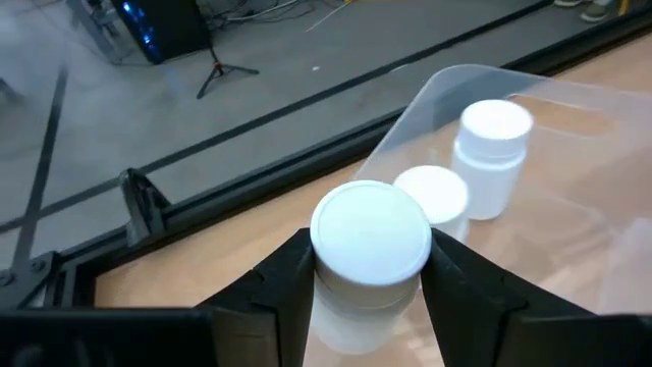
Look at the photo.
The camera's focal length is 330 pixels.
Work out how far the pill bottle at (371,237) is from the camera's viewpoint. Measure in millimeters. around 91 mm
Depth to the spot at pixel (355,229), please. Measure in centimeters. around 9.3 cm
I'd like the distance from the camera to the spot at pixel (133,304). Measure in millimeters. around 224 mm
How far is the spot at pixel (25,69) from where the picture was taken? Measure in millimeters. around 2489 mm
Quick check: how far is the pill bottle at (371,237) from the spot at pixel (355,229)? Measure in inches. around 0.2 in
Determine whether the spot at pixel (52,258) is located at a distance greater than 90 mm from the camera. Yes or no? yes
